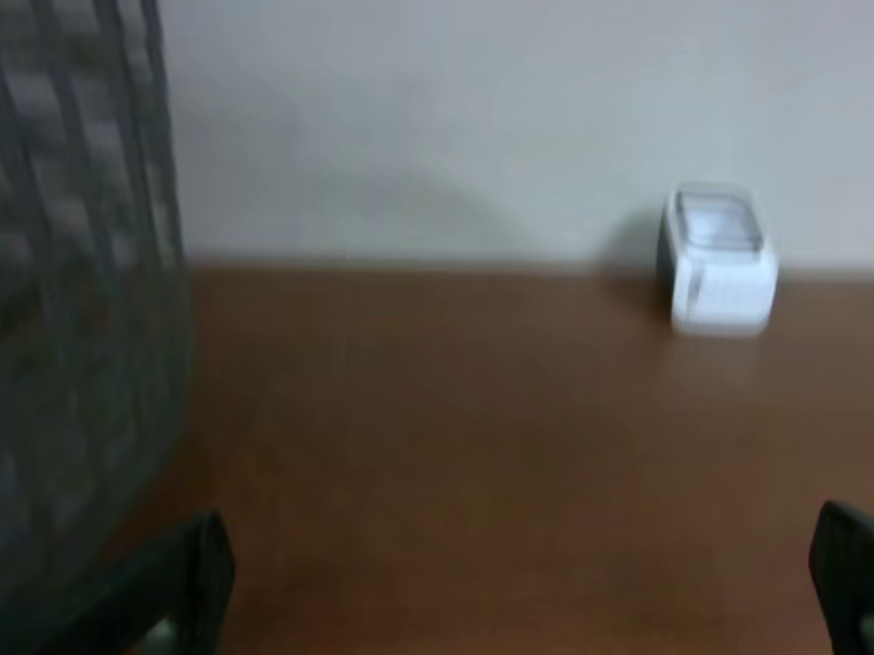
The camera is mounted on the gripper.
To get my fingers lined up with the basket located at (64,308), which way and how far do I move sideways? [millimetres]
180 mm to the left
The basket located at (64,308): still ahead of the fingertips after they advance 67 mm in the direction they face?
yep
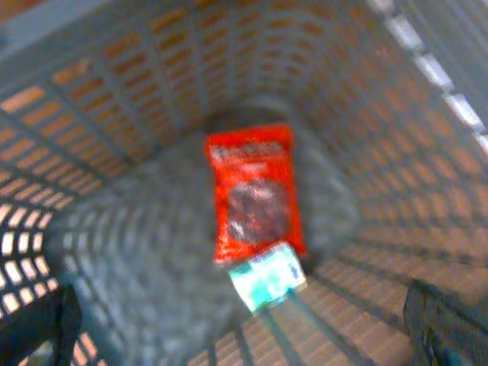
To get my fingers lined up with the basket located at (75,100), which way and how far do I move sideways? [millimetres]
127 mm to the left
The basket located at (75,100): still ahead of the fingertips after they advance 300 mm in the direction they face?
nope
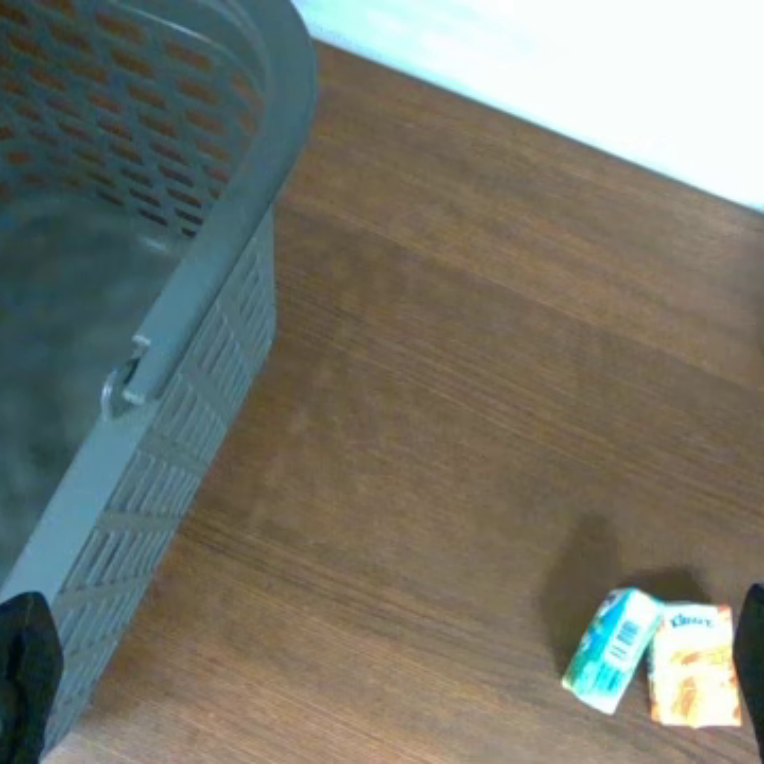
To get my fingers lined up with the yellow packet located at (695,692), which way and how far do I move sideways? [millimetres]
191 mm to the right
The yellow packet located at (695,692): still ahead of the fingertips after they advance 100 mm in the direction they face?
yep
